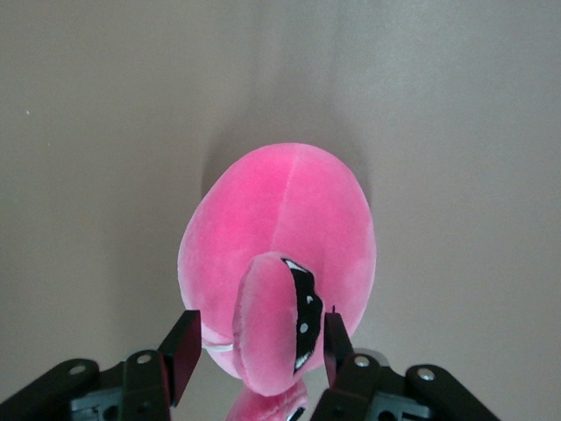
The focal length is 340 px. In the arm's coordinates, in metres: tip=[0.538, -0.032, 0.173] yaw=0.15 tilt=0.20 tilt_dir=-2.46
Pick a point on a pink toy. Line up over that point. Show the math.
Pink toy: at (280, 237)
Where the gripper would land: (261, 342)
Error right in the picture ≈ 0.003 m
Error up in the picture ≈ 0.042 m
Picture right, in the arm's axes = (cos(yaw), sin(yaw)) = (cos(0.15), sin(0.15)) = (0.989, 0.149)
Picture up, in the arm's axes = (-sin(yaw), cos(yaw)) = (-0.149, 0.989)
Move = error right * picture right + error up * picture up = 0.003 * (0.989, 0.149) + 0.042 * (-0.149, 0.989) = (-0.003, 0.042) m
Goal = tip + move = (0.538, -0.032) + (-0.003, 0.042) = (0.535, 0.010) m
Distance to move = sqrt((-0.003)^2 + 0.042^2) = 0.042 m
Lined up to begin with (within 0.02 m)? 0.042 >= 0.02, so no
